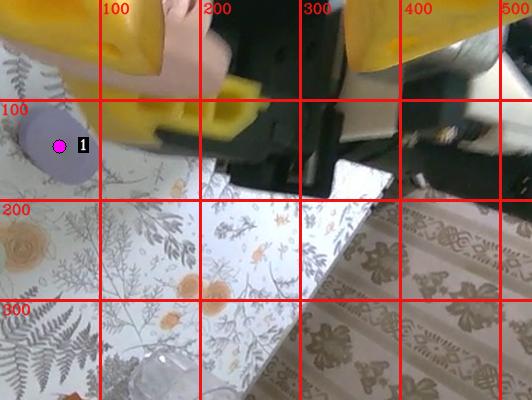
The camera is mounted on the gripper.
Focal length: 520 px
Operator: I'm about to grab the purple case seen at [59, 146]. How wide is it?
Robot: approximately 4.1 centimeters
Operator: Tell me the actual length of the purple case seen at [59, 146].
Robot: approximately 6.1 centimeters
